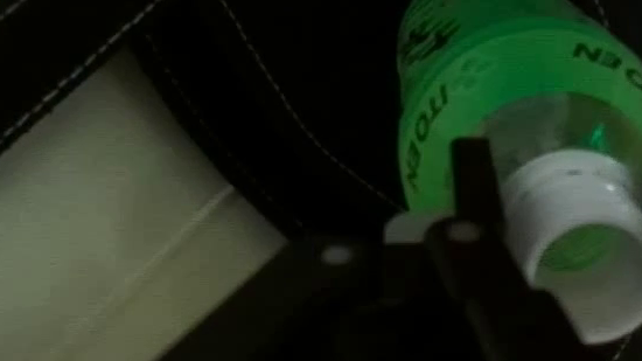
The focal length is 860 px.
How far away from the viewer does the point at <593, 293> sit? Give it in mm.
About 160 millimeters.

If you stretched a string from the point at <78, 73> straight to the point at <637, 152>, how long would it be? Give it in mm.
Somewhere around 161 millimeters.

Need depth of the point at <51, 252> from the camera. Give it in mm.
308 millimeters or so.

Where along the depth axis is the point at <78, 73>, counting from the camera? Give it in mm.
Close to 257 millimeters.

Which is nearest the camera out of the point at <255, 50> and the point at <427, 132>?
Should be the point at <427, 132>.

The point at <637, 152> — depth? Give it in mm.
Roughly 179 millimeters from the viewpoint.

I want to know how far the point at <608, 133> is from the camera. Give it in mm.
It's 178 millimeters away.

